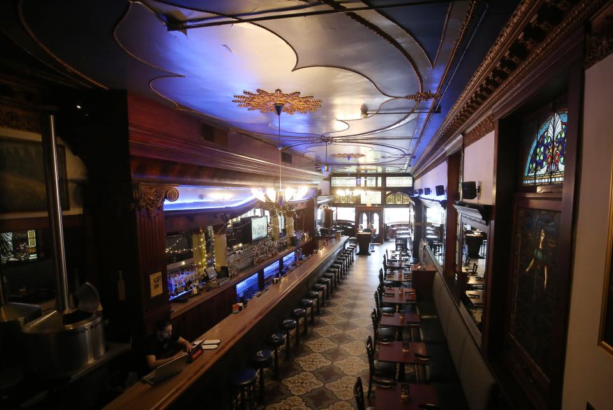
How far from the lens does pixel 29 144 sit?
3854mm

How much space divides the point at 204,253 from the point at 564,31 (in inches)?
292

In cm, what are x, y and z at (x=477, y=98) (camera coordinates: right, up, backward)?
(227, 141, -392)

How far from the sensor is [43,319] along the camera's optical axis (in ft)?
11.8

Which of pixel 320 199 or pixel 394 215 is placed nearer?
pixel 320 199

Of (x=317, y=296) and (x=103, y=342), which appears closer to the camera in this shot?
(x=103, y=342)

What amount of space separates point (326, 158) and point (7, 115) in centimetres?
943

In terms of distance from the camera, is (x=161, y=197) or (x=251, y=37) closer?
(x=251, y=37)

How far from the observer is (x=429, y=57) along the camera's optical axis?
2988mm

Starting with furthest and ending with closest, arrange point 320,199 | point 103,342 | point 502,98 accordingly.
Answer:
point 320,199
point 103,342
point 502,98

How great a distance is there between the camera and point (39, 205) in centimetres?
394

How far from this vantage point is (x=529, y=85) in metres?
2.66

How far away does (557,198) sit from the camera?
2.60 meters

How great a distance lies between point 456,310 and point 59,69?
6863mm

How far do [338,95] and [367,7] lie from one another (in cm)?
214

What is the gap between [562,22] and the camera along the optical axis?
203 cm

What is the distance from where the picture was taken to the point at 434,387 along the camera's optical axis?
13.7ft

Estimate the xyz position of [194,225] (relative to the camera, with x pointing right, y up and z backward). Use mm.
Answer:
(-2773, -514, -7324)

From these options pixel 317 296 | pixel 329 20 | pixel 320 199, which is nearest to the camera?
pixel 329 20

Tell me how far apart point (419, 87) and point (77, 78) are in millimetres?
4251

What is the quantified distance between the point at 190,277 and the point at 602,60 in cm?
717

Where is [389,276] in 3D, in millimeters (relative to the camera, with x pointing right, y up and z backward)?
(2699, -2306, -9586)

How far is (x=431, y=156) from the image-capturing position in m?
9.40
